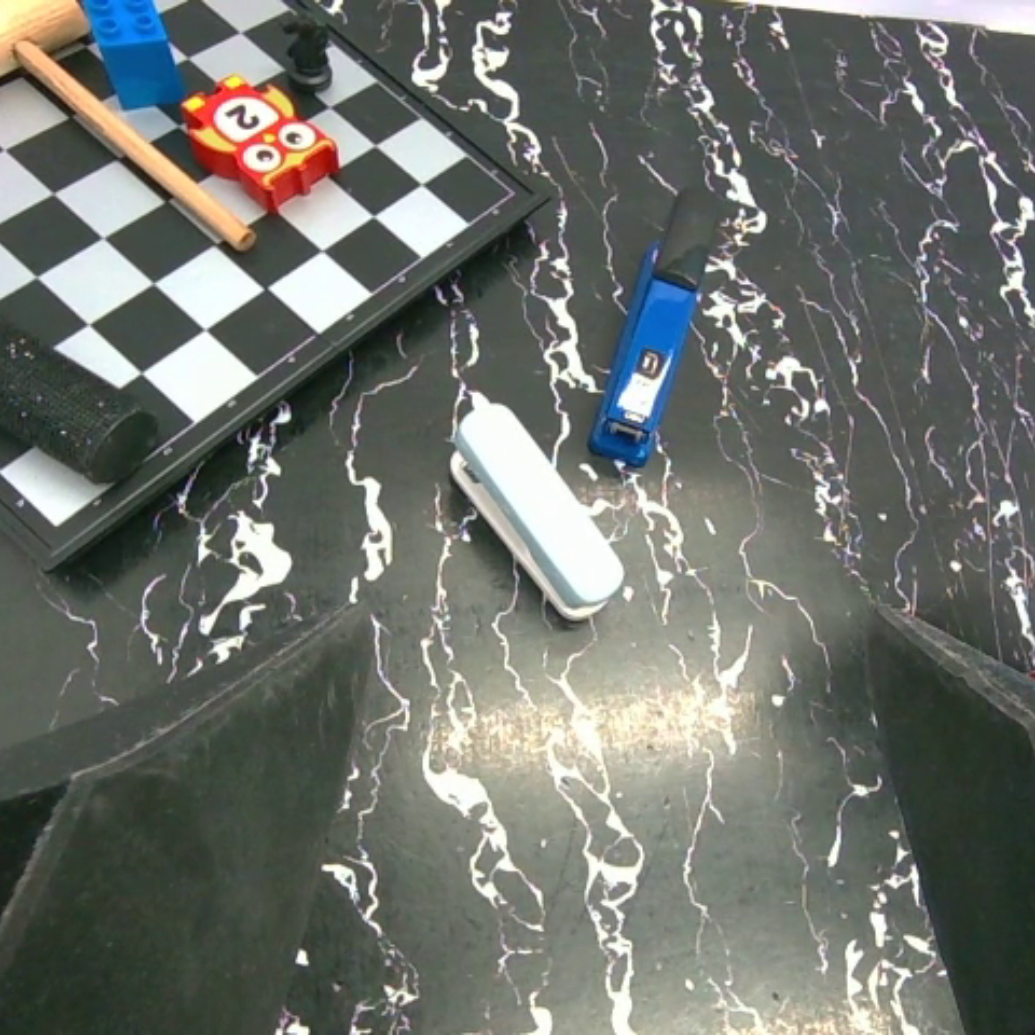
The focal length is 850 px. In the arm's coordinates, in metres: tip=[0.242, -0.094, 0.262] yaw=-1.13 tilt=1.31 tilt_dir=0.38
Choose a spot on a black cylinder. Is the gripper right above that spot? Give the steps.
Black cylinder: at (33, 393)
Spot straight below the gripper: (488, 793)
Error right in the picture ≈ -0.201 m
Error up in the picture ≈ 0.142 m
Picture right, in the arm's axes = (cos(yaw), sin(yaw)) = (cos(-1.13), sin(-1.13)) = (0.427, -0.904)
Picture up, in the arm's axes = (-sin(yaw), cos(yaw)) = (0.904, 0.427)
Move = error right · picture right + error up · picture up = -0.201 · (0.427, -0.904) + 0.142 · (0.904, 0.427) = (0.043, 0.242) m
Goal = tip + move = (0.242, -0.094) + (0.043, 0.242) = (0.285, 0.148) m
Distance to move = √(0.043² + 0.242²) = 0.246 m
Lined up (within 0.02 m)? 0.246 ≥ 0.02, so no
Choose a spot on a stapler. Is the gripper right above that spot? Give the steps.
Stapler: at (503, 468)
Spot straight below the gripper: (488, 793)
Error right in the picture ≈ -0.008 m
Error up in the picture ≈ 0.134 m
Picture right, in the arm's axes = (cos(yaw), sin(yaw)) = (cos(-1.13), sin(-1.13)) = (0.427, -0.904)
Picture up, in the arm's axes = (-sin(yaw), cos(yaw)) = (0.904, 0.427)
Move = error right · picture right + error up · picture up = -0.008 · (0.427, -0.904) + 0.134 · (0.904, 0.427) = (0.118, 0.064) m
Goal = tip + move = (0.242, -0.094) + (0.118, 0.064) = (0.360, -0.030) m
Distance to move = √(0.118² + 0.064²) = 0.134 m
Lined up (within 0.02 m)? 0.134 ≥ 0.02, so no
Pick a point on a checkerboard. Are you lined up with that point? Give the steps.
Checkerboard: at (72, 246)
Spot straight below the gripper: (488, 793)
Error right in the picture ≈ -0.221 m
Error up in the picture ≈ 0.241 m
Picture right, in the arm's axes = (cos(yaw), sin(yaw)) = (cos(-1.13), sin(-1.13)) = (0.427, -0.904)
Picture up, in the arm's axes = (-sin(yaw), cos(yaw)) = (0.904, 0.427)
Move = error right · picture right + error up · picture up = -0.221 · (0.427, -0.904) + 0.241 · (0.904, 0.427) = (0.123, 0.303) m
Goal = tip + move = (0.242, -0.094) + (0.123, 0.303) = (0.365, 0.209) m
Distance to move = √(0.123² + 0.303²) = 0.327 m
Lined up (within 0.02 m)? 0.327 ≥ 0.02, so no
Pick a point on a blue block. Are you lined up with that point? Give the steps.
Blue block: at (130, 33)
Spot straight below the gripper: (488, 793)
Error right in the picture ≈ -0.209 m
Error up in the picture ≈ 0.344 m
Picture right, in the arm's axes = (cos(yaw), sin(yaw)) = (cos(-1.13), sin(-1.13)) = (0.427, -0.904)
Picture up, in the arm's axes = (-sin(yaw), cos(yaw)) = (0.904, 0.427)
Move = error right · picture right + error up · picture up = -0.209 · (0.427, -0.904) + 0.344 · (0.904, 0.427) = (0.222, 0.336) m
Goal = tip + move = (0.242, -0.094) + (0.222, 0.336) = (0.464, 0.242) m
Distance to move = √(0.222² + 0.336²) = 0.403 m
Lined up (within 0.02 m)? 0.403 ≥ 0.02, so no
